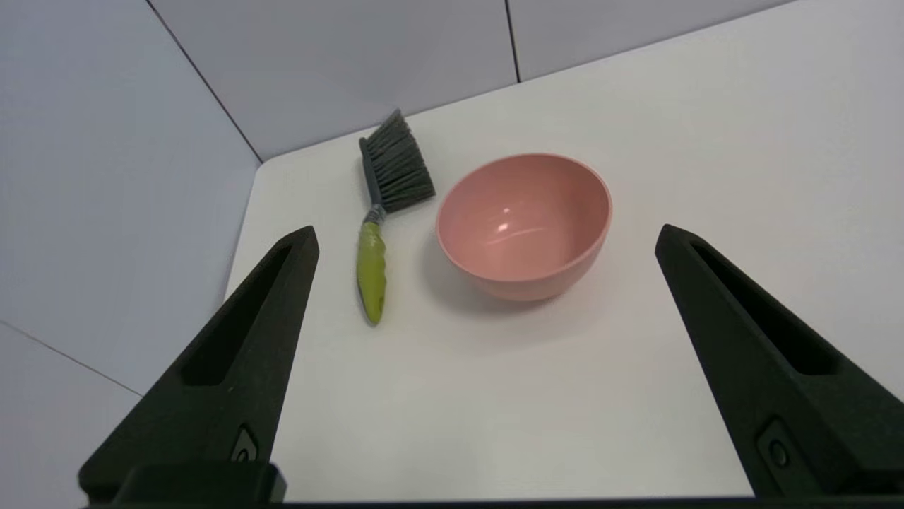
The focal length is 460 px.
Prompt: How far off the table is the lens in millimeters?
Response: 343 mm

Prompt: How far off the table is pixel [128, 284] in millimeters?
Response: 107 mm

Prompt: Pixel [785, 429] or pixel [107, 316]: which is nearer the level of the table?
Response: Pixel [107, 316]

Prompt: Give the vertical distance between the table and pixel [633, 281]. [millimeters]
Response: 0 mm

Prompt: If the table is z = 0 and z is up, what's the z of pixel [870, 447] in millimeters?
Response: 266 mm

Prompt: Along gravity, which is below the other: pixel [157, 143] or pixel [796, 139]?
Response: Pixel [796, 139]

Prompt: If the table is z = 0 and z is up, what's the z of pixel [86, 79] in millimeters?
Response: 230 mm

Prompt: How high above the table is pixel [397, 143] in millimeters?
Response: 48 mm

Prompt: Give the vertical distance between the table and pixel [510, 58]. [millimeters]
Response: 38 mm

